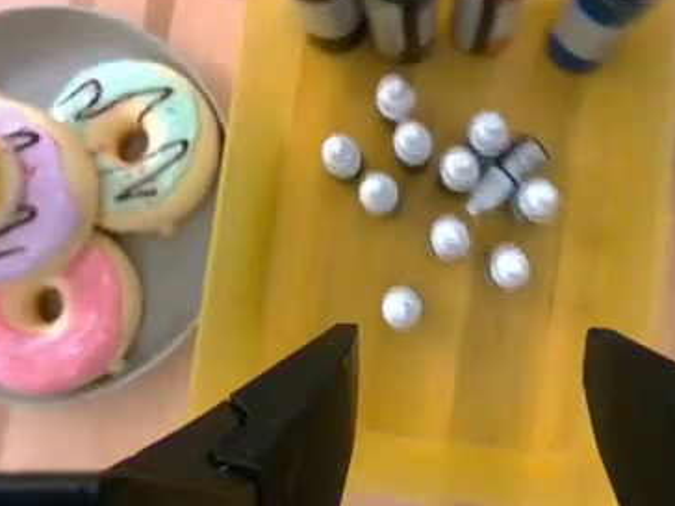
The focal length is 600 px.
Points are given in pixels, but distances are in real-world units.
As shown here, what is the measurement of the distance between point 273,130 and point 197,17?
0.076 m

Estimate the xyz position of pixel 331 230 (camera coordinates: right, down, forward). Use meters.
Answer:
(-0.002, -0.011, 0.313)

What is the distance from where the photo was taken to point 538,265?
0.973 ft

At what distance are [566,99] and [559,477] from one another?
0.195m

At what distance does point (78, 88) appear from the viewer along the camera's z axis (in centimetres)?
30.1

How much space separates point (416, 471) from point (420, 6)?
220 millimetres

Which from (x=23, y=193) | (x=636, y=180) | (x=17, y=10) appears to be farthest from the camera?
(x=17, y=10)

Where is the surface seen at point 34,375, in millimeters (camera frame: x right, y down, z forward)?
(-136, 56, 295)

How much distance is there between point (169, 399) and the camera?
32.0 centimetres

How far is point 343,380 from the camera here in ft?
0.293

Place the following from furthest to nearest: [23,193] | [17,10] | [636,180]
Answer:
[17,10], [636,180], [23,193]

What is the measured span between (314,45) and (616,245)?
0.619ft

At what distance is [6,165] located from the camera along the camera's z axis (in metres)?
0.256

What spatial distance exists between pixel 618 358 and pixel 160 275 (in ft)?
0.875

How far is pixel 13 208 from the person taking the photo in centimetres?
26.2

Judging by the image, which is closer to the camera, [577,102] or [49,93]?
[577,102]

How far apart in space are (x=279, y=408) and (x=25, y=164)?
0.769 ft

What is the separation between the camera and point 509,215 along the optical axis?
300 millimetres

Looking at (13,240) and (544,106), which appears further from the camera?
(544,106)

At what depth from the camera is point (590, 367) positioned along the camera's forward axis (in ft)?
0.328

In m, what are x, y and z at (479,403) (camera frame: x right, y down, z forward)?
(0.072, 0.076, 0.296)

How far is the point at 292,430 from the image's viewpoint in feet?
0.226
